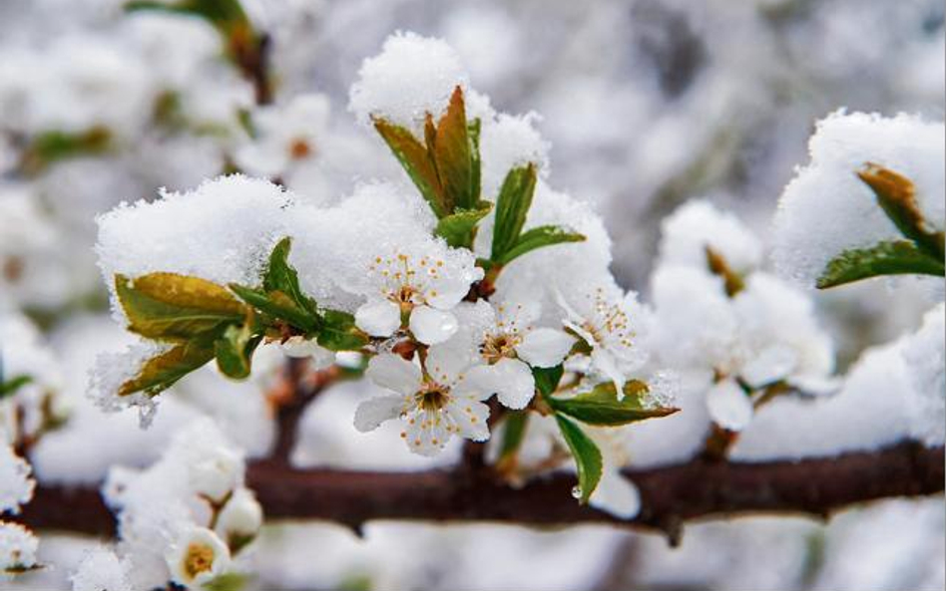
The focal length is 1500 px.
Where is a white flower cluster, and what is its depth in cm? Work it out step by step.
Position in the image: (731, 317)
Edges: (670, 217), (809, 393)
Size in pixels = √((809 − 670)² + (393 − 217)²) = 224 px
Actual size ≈ 5.1 cm
Depth = focal length × actual size ÷ size in pixels = 1500 × 5.1 ÷ 224 = 34.2 cm
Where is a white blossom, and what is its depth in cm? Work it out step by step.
Position in the image: (429, 399)
Edges: (361, 403), (488, 407)
Size in pixels = √((488 − 361)² + (407 − 403)²) = 127 px
Actual size ≈ 2.2 cm
Depth = focal length × actual size ÷ size in pixels = 1500 × 2.2 ÷ 127 = 26.0 cm
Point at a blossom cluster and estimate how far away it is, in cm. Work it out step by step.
Position in the image: (177, 516)
Edges: (75, 588), (242, 456)
Size in pixels = √((242 − 75)² + (588 − 456)²) = 213 px
Actual size ≈ 4.4 cm
Depth = focal length × actual size ÷ size in pixels = 1500 × 4.4 ÷ 213 = 31.0 cm
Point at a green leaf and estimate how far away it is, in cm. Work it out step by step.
Position in the image: (176, 306)
Edges: (118, 299), (247, 313)
Size in pixels = √((247 − 118)² + (313 − 299)²) = 130 px
Actual size ≈ 2.1 cm
Depth = focal length × actual size ÷ size in pixels = 1500 × 2.1 ÷ 130 = 24.2 cm
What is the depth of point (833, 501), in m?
0.322
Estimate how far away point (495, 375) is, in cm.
25.7
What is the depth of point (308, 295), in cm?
26.1
